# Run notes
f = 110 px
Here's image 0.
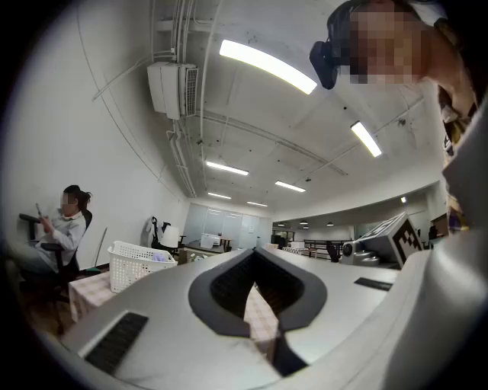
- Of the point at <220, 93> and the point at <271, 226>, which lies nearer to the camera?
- the point at <220, 93>
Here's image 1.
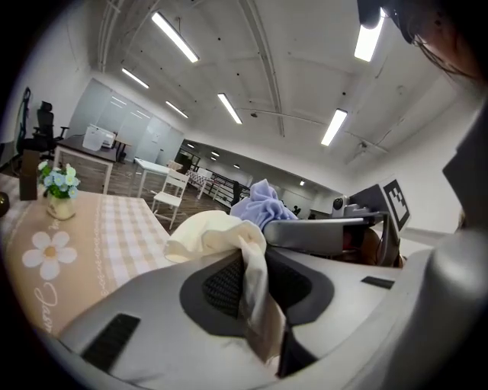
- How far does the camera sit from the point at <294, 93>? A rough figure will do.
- 2.0m
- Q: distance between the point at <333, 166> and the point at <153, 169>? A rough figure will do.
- 4.7m
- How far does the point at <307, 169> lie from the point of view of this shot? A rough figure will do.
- 3.6m
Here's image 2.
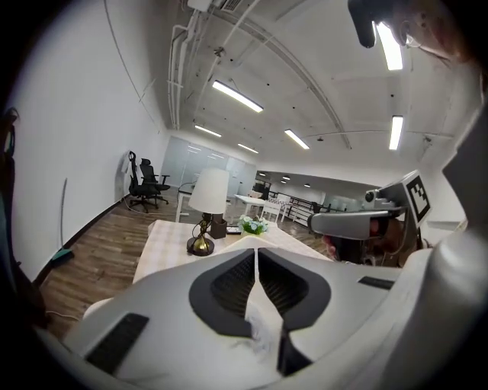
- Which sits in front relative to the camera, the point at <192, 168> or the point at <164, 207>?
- the point at <164, 207>
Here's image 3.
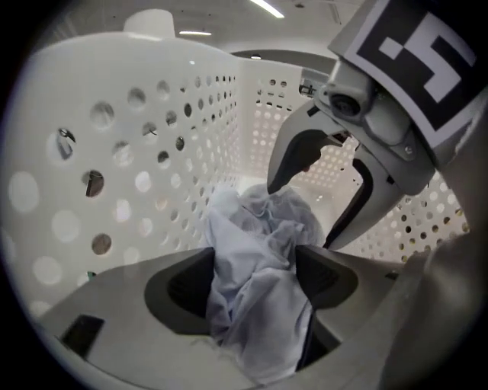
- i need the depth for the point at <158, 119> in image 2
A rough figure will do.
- 2.6m
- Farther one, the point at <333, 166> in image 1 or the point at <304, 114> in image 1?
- the point at <333, 166> in image 1
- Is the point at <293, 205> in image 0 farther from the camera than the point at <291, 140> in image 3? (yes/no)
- yes
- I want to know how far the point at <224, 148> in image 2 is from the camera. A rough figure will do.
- 5.8m
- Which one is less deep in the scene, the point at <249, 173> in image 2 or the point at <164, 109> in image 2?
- the point at <164, 109> in image 2
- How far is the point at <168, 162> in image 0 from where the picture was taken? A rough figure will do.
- 2.9m
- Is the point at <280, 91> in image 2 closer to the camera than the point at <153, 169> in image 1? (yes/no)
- no
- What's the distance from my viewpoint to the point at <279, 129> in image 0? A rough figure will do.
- 2.4m
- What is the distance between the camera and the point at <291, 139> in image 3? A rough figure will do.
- 0.1m
